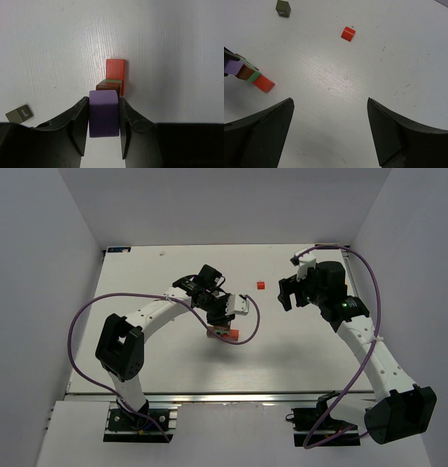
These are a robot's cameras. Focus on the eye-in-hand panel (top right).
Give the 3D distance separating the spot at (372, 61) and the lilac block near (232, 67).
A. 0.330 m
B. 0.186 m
A. 0.330 m
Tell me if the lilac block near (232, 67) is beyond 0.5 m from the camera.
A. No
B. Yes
A. No
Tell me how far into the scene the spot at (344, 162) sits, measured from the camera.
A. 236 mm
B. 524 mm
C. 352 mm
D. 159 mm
C. 352 mm
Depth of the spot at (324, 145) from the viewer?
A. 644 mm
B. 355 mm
B. 355 mm
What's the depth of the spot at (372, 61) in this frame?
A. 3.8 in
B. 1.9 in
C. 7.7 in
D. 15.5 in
D. 15.5 in
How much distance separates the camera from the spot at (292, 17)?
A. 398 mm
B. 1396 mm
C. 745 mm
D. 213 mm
A. 398 mm
